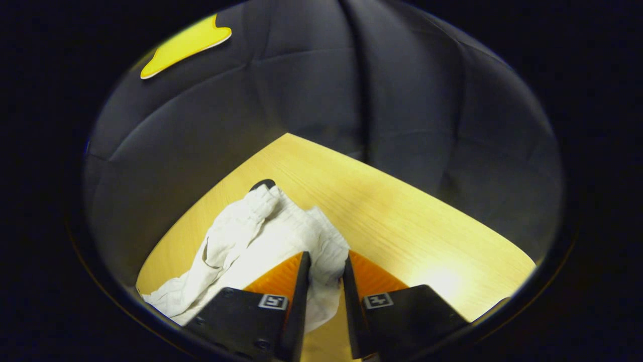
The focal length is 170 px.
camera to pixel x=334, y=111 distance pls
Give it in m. 0.351
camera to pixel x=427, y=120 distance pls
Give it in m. 0.318
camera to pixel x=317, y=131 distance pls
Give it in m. 0.382
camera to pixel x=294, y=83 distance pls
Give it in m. 0.263
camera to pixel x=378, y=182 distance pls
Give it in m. 0.205
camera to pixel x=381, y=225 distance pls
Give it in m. 0.164
